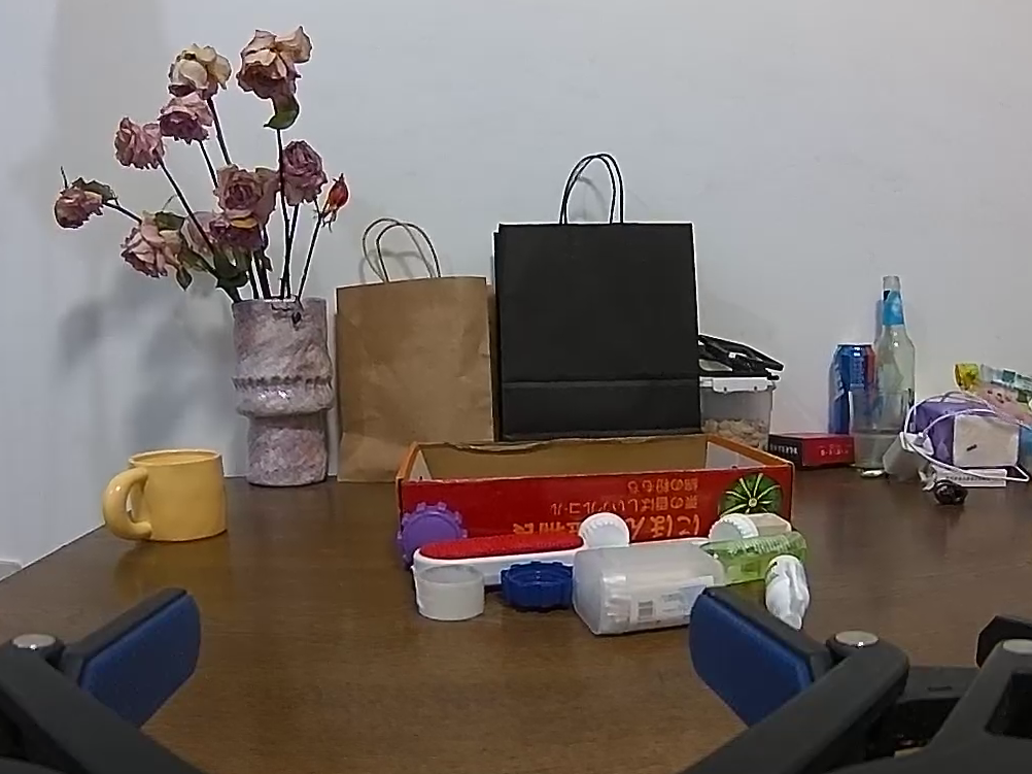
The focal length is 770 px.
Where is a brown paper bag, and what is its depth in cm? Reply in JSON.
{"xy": [413, 342], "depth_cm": 100.8}
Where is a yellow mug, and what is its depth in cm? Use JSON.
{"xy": [168, 496], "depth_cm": 68.6}
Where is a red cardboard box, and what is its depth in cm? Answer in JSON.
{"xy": [665, 486], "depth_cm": 59.9}
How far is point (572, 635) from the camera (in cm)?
45.1
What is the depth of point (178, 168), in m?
1.054
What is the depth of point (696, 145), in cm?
102.9
